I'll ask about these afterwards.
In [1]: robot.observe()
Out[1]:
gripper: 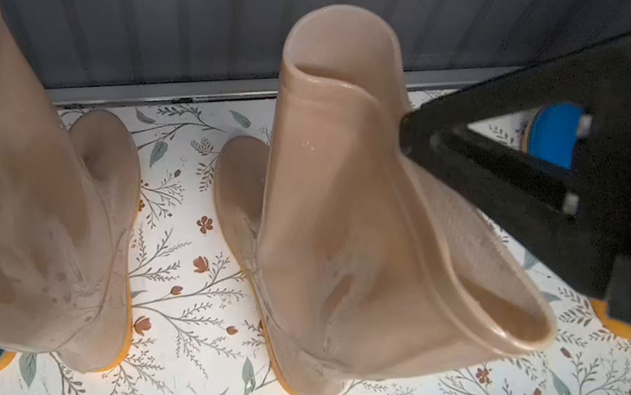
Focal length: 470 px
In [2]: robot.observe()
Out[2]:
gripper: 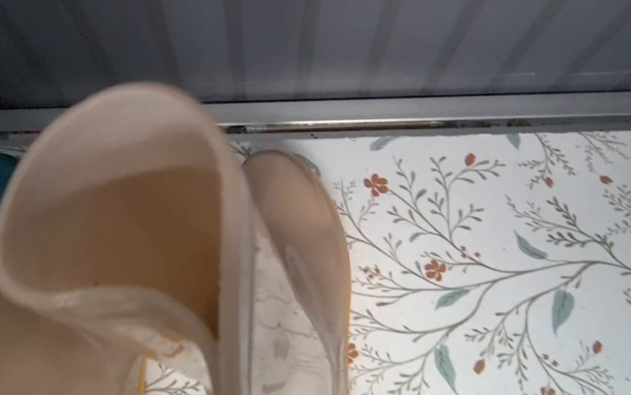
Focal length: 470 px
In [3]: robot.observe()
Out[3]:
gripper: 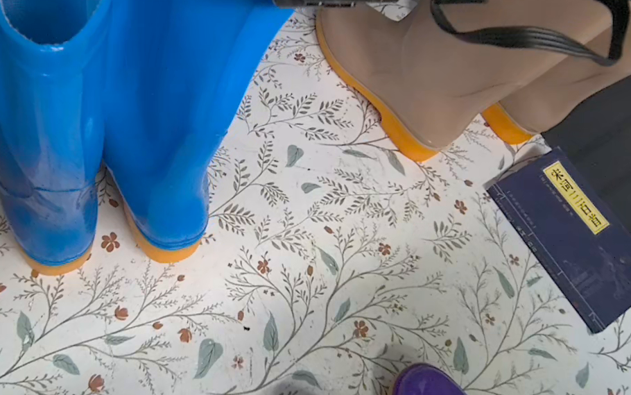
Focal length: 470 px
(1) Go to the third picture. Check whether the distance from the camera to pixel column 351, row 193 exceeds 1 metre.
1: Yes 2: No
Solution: 2
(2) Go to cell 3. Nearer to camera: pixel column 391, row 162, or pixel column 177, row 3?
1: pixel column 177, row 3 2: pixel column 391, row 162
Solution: 1
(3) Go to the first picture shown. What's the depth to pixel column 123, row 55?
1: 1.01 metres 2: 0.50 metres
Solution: 2
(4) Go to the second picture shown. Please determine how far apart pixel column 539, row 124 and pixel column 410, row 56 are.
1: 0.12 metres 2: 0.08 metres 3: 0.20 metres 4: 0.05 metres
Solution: 1
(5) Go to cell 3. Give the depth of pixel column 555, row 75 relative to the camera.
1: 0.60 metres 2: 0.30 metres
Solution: 1
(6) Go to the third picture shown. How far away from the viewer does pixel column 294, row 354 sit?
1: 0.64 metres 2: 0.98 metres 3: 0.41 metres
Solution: 3
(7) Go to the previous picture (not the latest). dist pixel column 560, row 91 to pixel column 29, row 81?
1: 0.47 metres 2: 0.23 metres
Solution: 1
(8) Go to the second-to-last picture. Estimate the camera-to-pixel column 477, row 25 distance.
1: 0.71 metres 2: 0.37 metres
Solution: 2
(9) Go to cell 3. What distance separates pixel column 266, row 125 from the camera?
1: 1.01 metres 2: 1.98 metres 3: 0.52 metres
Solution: 3
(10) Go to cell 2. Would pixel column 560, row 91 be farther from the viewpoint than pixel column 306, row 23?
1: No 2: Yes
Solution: 2
